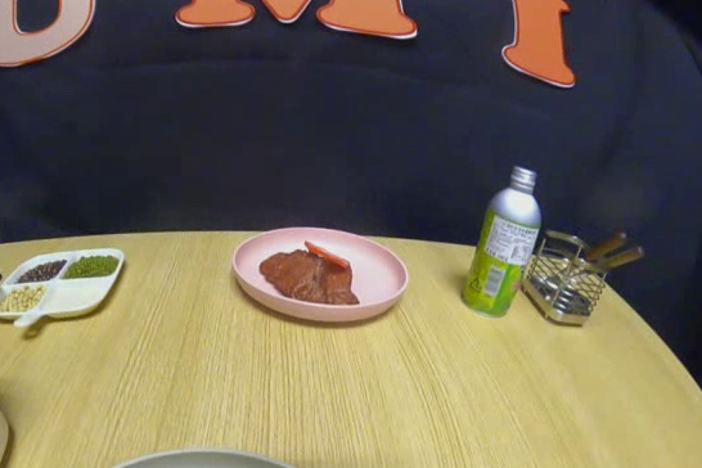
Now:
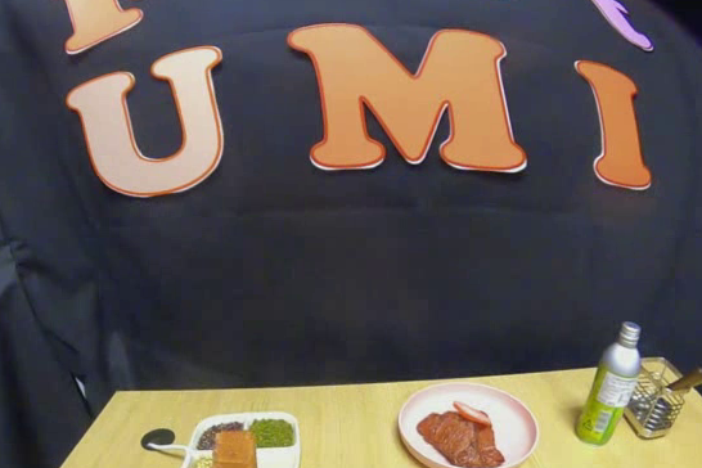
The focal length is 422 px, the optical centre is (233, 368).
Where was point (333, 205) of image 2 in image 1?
[197, 58]
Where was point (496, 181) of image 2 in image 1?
[383, 47]
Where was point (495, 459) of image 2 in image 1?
[347, 301]
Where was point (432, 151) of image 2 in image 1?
[307, 12]
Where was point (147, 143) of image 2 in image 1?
[26, 21]
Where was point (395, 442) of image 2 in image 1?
[228, 279]
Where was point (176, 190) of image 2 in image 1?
[45, 56]
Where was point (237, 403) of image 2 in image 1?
[74, 246]
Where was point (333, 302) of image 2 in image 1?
[192, 155]
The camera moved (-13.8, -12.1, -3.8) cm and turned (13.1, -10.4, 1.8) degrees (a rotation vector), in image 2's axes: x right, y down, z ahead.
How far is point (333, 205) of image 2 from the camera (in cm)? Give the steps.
In image 1: (197, 58)
Lens distortion: too large to triangulate
Estimated depth: about 63.2 cm
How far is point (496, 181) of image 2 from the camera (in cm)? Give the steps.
In image 1: (383, 47)
Lens distortion: too large to triangulate
Estimated depth: about 52.2 cm
